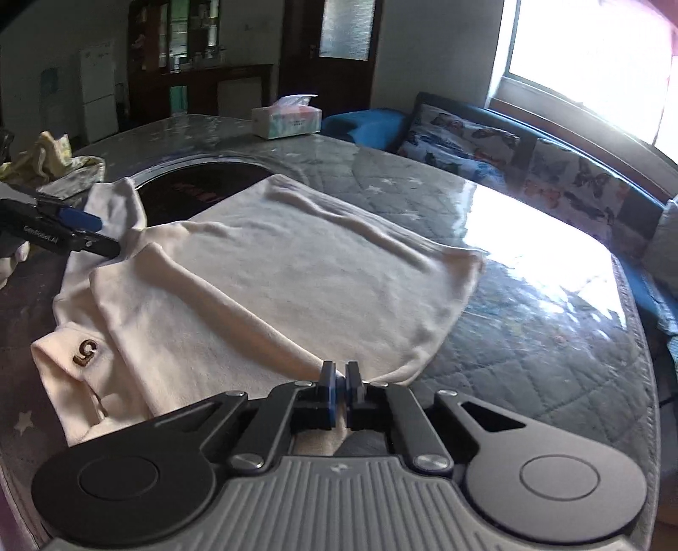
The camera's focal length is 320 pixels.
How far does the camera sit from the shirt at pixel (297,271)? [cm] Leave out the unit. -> 25.9
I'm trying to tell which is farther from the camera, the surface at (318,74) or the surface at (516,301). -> surface at (318,74)
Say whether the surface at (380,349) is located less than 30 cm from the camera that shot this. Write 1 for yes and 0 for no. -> 1
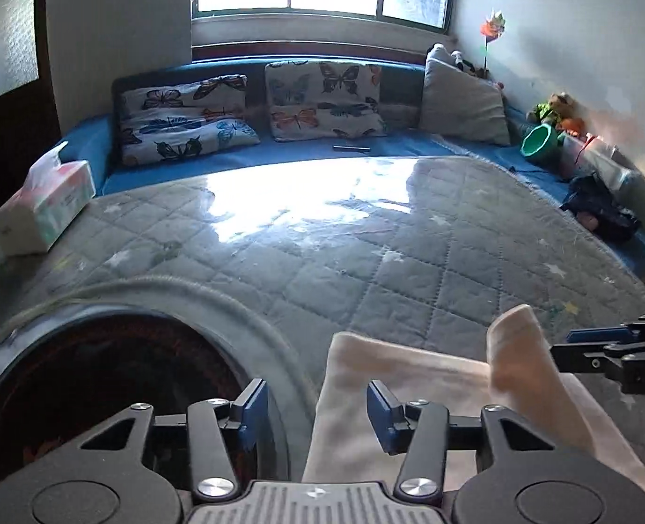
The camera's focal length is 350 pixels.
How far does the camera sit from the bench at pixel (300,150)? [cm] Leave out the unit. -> 145.0
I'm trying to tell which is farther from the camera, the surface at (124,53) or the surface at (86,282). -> surface at (124,53)
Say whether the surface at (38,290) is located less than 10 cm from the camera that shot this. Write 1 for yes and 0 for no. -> 0
